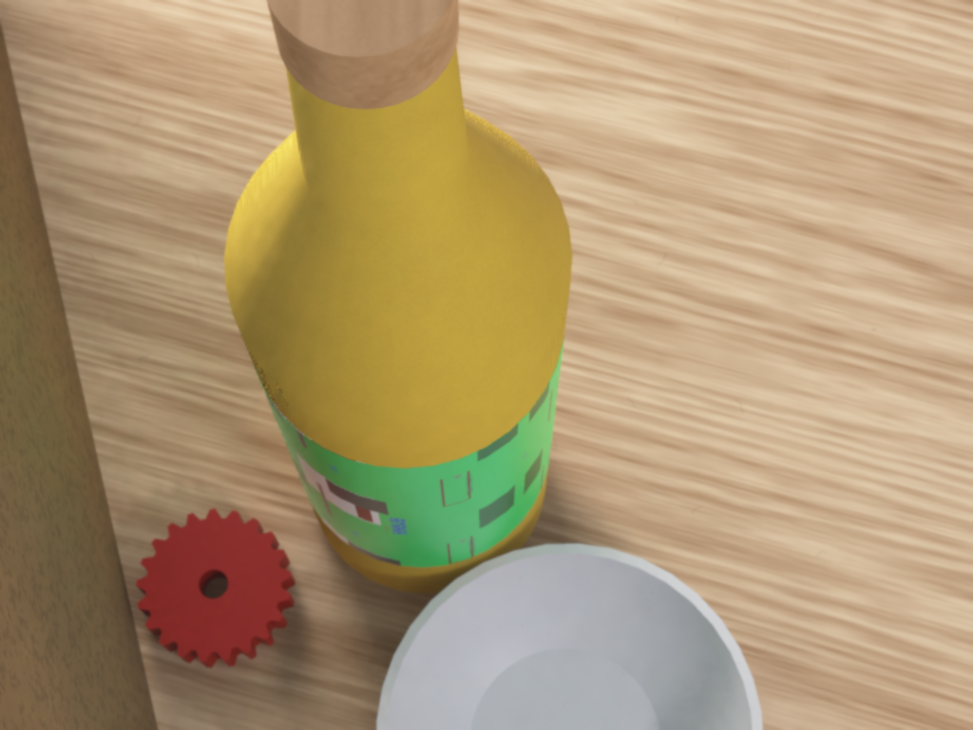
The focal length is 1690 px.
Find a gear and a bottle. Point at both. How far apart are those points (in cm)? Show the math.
Gear: at (227, 613), depth ~ 51.8 cm
Bottle: at (402, 295), depth ~ 32.9 cm
Gap across the image ~ 11.0 cm
Depth gap = 51.8 - 32.9 = 18.9 cm
Total distance = sqrt(gap across the image**2 + depth gap**2) = sqrt(11.0**2 + 18.9**2) = 21.9 cm
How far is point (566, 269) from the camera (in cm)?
36.5
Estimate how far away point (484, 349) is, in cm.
34.8
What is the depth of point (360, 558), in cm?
50.7
